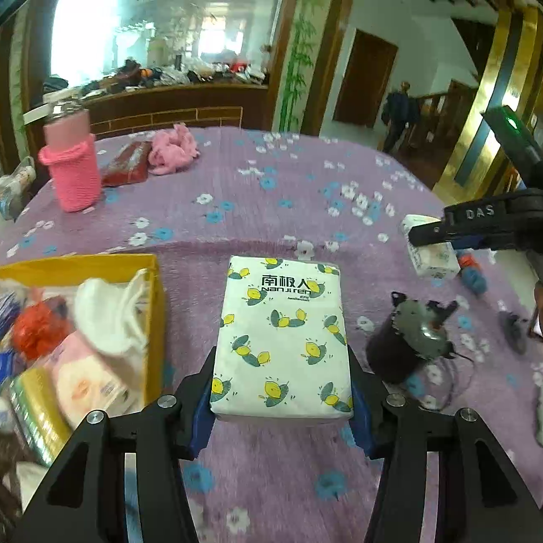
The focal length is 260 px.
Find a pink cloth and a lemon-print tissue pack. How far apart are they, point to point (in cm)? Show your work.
Pink cloth: pixel (173, 151), depth ≈ 36.7 cm
Lemon-print tissue pack: pixel (282, 359), depth ≈ 9.5 cm
Gap in the image plane ≈ 31.2 cm
Depth gap = 36.7 - 9.5 = 27.2 cm
Total distance = √(gap in the image plane² + depth gap²) = √(31.2² + 27.2²) = 41.4 cm
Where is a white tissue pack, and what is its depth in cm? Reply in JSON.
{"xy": [436, 261], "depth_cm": 20.3}
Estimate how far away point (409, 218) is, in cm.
22.7
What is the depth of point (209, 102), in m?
0.845
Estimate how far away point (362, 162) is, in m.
0.557
